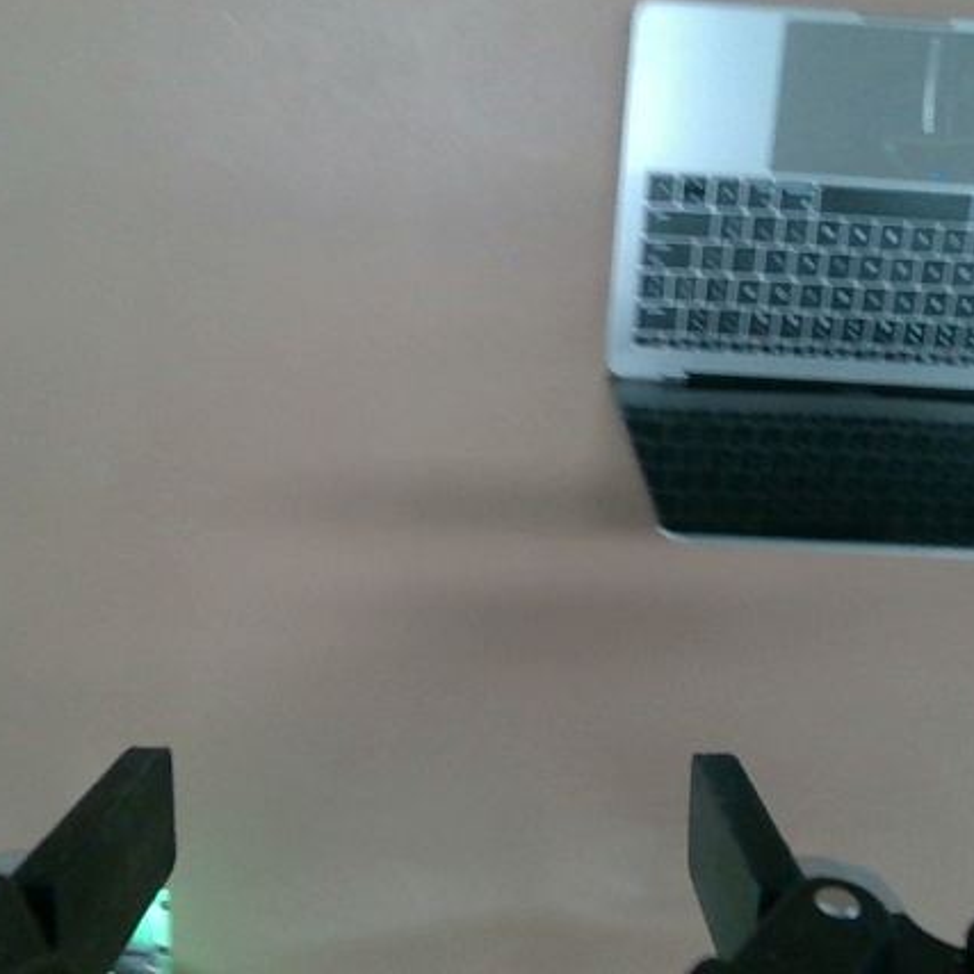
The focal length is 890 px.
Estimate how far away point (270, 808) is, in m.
0.601
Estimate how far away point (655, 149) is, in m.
0.505
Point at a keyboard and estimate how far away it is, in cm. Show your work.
Position in the image: (753, 265)
Edge pixels: (864, 359), (875, 191)
Size in the image = √((875 − 864)² + (359 − 191)²) = 168 px
True size ≈ 9.9 cm
Depth = focal length × true size / size in the image = 890 × 9.9 / 168 = 52.4 cm
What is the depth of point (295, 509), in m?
0.555
